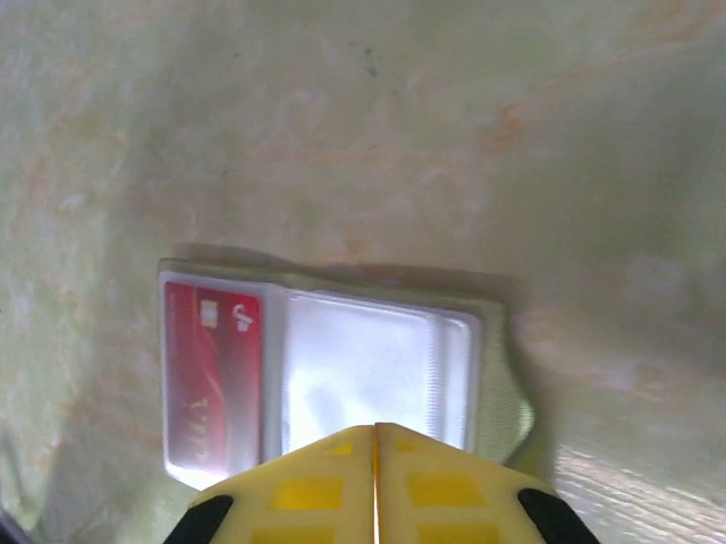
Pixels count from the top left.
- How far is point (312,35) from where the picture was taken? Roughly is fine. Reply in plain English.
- Roughly 0.16 m.
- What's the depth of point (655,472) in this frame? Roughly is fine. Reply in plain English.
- About 0.12 m.
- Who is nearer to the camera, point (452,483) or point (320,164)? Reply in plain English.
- It looks like point (452,483) is nearer.
